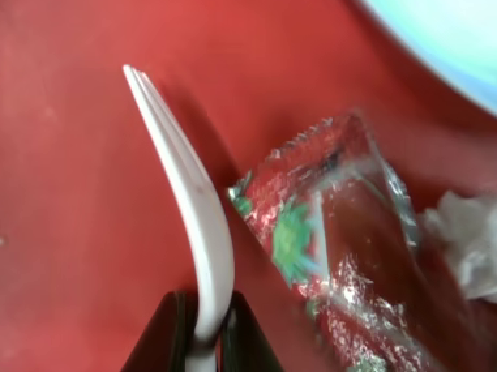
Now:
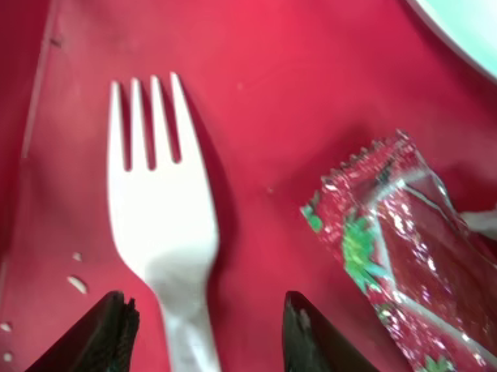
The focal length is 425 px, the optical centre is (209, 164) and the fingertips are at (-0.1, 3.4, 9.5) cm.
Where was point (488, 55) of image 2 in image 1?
[423, 40]
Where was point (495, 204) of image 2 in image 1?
[424, 209]
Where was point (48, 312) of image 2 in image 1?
out of view
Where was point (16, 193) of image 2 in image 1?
out of view
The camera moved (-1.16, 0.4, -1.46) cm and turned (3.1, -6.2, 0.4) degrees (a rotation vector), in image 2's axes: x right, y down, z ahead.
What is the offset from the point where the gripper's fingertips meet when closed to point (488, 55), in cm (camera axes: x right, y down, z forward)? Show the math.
Same point in image 1: (423, 40)
Lens distortion: small
With the camera's turn undone = (423, 40) rotated by (-3.1, 6.2, -0.4) degrees = (480, 56)
Shift in x = 480 - 488 = -8 px, too small to triangulate
Estimated depth: about 9.8 cm
Right of the camera = (x - centre x) * depth / focal length = (488 - 209) * 9.8 / 425 = 6.4 cm
Down from the camera = (y - centre y) * depth / focal length = (55 - 164) * 9.8 / 425 = -2.5 cm
Offset = (right, down, depth) - fingertips = (6.4, -2.5, 9.8) - (-0.1, 3.4, 9.5) = (6.5, -5.9, 0.3) cm
Would closing now pinch that exact spot? no
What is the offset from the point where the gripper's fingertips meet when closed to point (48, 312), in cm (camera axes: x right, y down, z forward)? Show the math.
Same point in image 1: out of view, so can't triangulate
Estimated depth: about 11.7 cm
Right of the camera = (x - centre x) * depth / focal length = (48 - 209) * 11.7 / 425 = -4.4 cm
Down from the camera = (y - centre y) * depth / focal length = (312 - 164) * 11.7 / 425 = 4.1 cm
Offset = (right, down, depth) - fingertips = (-4.4, 4.1, 11.7) - (-0.1, 3.4, 9.5) = (-4.3, 0.7, 2.2) cm
Would closing now pinch that exact spot? no
